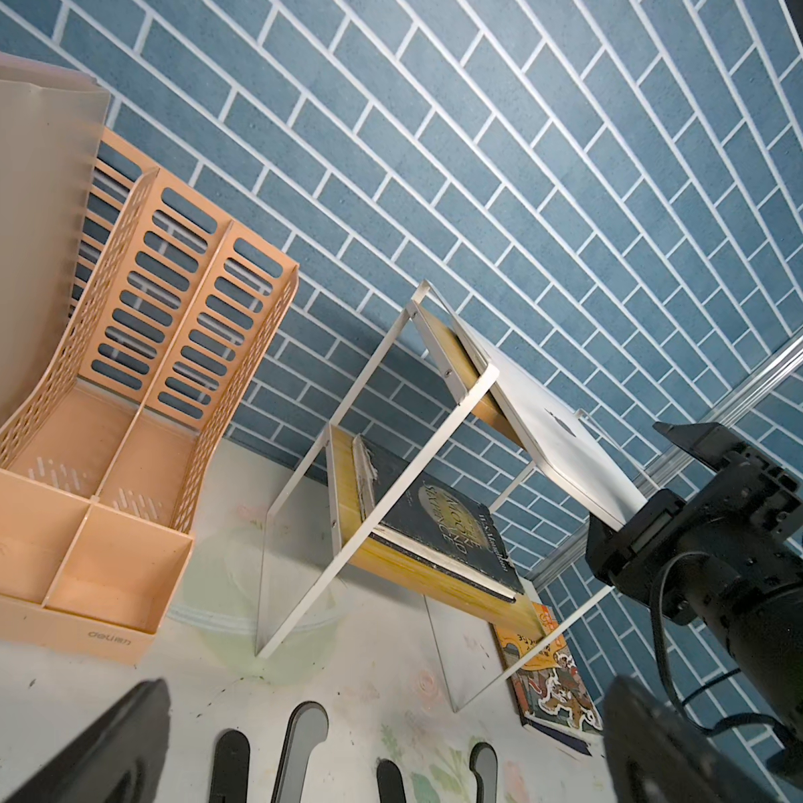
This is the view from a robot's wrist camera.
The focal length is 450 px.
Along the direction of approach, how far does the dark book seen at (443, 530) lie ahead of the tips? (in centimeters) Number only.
31.7
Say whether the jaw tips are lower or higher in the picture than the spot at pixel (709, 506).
lower
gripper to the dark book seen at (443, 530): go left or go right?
right
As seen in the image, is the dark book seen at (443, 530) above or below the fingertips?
above
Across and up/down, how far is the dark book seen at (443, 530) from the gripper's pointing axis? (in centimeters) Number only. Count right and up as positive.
6.0, -22.9
